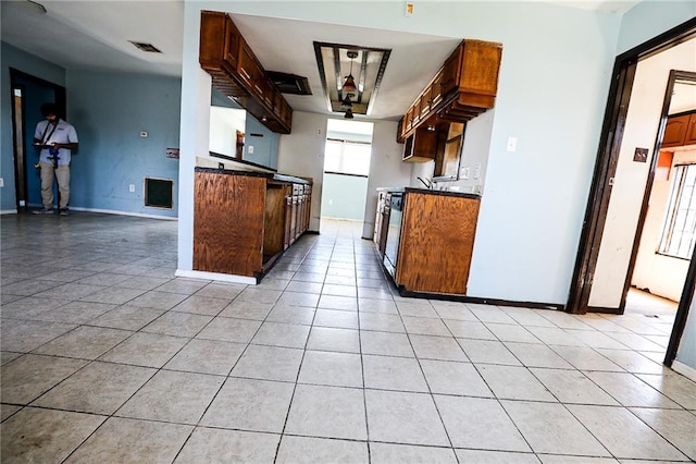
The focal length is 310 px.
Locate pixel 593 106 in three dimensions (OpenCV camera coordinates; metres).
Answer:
(1.97, -1.01, 2.51)

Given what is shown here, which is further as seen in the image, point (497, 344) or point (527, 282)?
point (527, 282)

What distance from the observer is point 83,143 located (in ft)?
18.0

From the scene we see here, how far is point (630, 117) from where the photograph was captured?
249 centimetres

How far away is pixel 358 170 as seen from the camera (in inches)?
340

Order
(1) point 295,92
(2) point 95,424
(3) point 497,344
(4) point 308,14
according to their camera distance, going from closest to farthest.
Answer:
(2) point 95,424
(3) point 497,344
(4) point 308,14
(1) point 295,92

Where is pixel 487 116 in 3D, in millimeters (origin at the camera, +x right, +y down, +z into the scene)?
(1167, -967, 2609)

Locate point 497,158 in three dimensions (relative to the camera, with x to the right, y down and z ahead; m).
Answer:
(1.21, -0.60, 2.53)

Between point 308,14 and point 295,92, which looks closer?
point 308,14

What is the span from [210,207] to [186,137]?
576mm

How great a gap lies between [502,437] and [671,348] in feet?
4.96

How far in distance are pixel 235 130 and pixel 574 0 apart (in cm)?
326

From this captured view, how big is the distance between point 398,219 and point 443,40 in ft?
4.86

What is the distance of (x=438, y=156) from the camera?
4.16 m

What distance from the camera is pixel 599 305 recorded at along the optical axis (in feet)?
8.95

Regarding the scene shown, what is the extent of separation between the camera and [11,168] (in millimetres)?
4500

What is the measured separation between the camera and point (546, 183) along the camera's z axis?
2.57 m

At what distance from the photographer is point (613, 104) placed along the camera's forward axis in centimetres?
244

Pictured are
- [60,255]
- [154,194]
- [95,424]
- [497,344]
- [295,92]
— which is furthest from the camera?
[154,194]

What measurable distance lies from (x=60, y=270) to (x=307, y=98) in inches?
143

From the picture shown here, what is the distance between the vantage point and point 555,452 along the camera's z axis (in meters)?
1.09

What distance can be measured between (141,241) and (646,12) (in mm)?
5130

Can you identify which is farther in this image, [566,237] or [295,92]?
[295,92]
